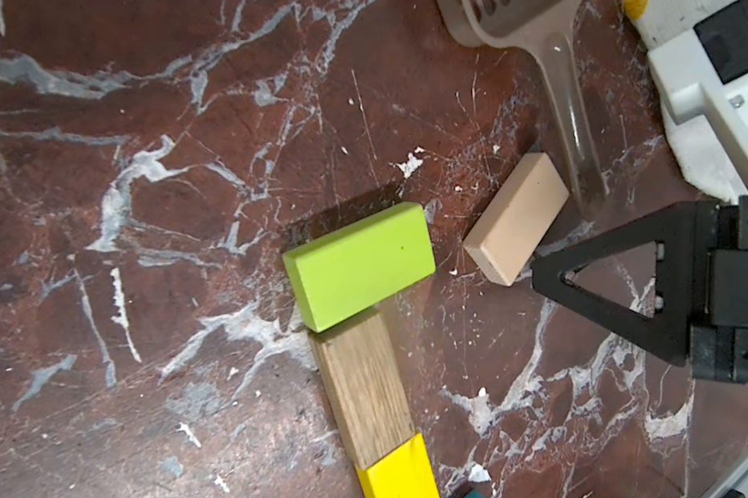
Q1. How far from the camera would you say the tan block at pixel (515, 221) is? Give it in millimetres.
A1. approximately 263mm

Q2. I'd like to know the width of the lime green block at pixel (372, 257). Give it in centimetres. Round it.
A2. approximately 3cm

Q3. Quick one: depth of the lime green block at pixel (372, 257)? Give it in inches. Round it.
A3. approximately 9in

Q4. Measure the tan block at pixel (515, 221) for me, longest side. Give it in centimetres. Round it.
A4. approximately 6cm

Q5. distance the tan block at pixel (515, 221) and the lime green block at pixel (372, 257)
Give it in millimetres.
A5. approximately 82mm

